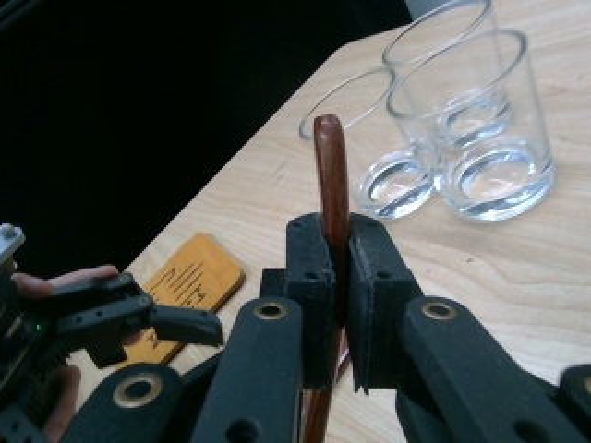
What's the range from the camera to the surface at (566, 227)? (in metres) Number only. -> 0.204
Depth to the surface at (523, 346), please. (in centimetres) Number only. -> 17.7
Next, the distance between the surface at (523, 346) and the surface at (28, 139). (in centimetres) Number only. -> 129.1
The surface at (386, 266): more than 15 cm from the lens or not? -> no
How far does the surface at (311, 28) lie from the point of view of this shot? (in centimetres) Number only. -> 155.5
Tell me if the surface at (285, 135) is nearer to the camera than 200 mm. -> no
